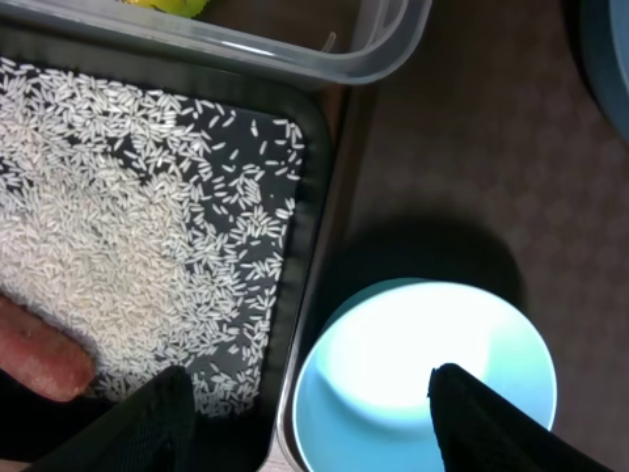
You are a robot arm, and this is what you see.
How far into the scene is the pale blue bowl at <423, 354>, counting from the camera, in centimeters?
23.1cm.
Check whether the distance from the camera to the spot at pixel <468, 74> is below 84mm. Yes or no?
No.
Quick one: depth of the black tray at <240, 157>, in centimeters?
20.9cm.
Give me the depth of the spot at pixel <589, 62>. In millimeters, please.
194mm.
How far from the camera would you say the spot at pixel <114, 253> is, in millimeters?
212mm.
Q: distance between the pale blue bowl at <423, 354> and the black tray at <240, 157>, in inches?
5.6in.
